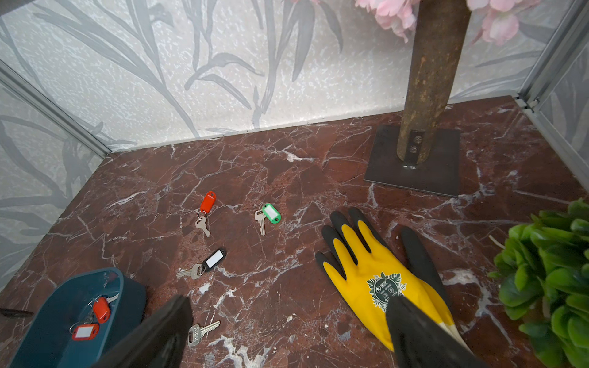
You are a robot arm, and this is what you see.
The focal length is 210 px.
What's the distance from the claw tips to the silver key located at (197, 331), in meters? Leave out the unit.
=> 0.308
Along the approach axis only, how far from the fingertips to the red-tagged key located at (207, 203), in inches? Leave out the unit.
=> 12.6
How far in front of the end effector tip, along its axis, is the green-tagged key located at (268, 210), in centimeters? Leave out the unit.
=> 28.0
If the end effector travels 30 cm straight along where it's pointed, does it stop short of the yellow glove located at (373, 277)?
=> No
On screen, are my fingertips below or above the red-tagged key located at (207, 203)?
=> Below
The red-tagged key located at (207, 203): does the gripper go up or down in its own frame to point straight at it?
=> down
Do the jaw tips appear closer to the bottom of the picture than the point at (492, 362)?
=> No
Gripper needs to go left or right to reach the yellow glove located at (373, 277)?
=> right
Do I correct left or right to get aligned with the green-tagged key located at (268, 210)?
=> left
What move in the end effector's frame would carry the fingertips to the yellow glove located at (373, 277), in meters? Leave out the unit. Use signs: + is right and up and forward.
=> 0.111, -0.135, 0.131
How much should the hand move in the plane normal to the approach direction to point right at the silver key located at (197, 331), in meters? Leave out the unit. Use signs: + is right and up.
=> -0.140, -0.242
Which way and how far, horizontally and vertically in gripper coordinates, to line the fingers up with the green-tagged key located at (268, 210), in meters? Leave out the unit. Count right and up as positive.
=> -0.040, -0.133
